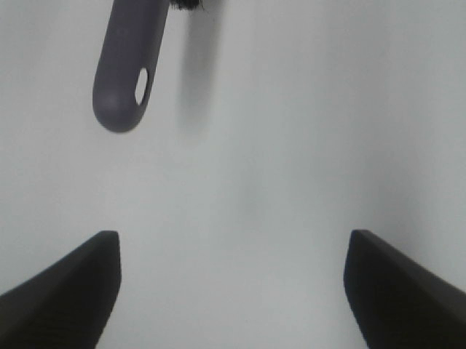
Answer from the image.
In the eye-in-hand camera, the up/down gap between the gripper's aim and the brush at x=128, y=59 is 2.0 in up.
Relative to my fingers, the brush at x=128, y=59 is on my left.
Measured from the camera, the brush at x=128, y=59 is 8.4 in away.
